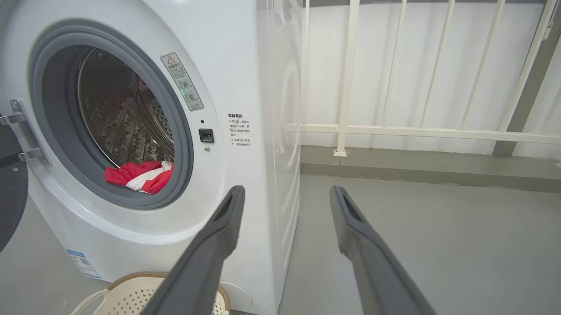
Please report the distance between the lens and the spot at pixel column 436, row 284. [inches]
23.5
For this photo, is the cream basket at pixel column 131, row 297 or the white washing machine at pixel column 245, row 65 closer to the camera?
white washing machine
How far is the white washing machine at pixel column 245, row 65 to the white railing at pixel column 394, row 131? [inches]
43.6
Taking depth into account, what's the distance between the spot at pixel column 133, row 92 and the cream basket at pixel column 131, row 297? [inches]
24.5
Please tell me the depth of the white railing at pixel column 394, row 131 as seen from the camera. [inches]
45.2
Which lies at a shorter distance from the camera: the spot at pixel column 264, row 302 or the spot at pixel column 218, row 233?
spot at pixel column 218, row 233
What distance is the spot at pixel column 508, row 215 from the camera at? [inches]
32.7
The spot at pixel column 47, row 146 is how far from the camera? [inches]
16.8
